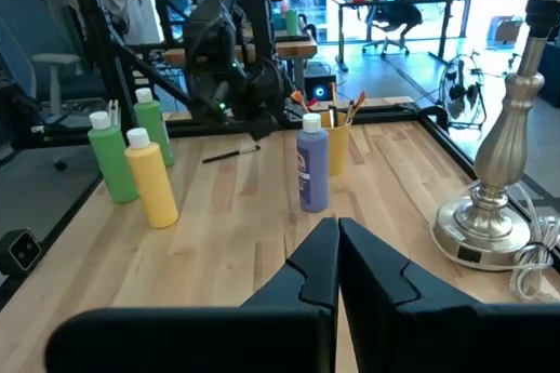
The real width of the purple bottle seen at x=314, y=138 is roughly 46mm.
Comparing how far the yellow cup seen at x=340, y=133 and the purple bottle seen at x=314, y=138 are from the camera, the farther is the yellow cup.
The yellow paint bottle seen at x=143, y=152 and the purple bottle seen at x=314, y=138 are 247mm apart.
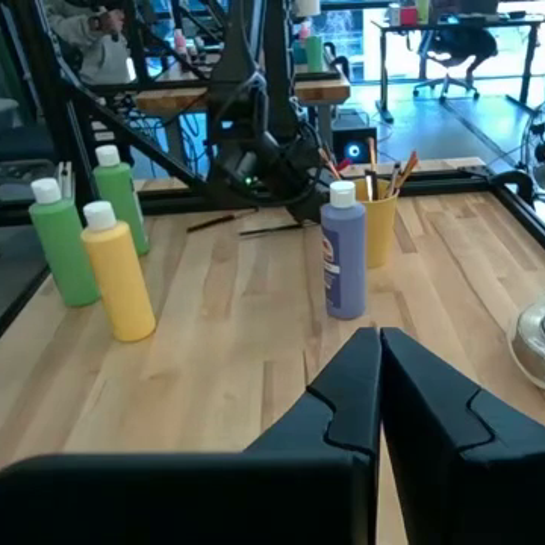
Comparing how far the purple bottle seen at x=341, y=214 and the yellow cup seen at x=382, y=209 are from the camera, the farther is the yellow cup.
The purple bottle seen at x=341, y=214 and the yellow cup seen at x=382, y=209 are 127mm apart.
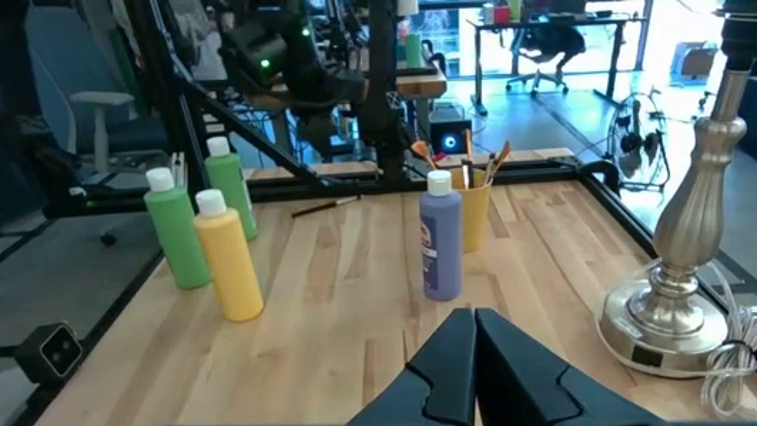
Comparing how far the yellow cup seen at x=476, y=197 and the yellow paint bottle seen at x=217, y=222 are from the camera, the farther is the yellow cup.
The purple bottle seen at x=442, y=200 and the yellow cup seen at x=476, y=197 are 124mm apart.
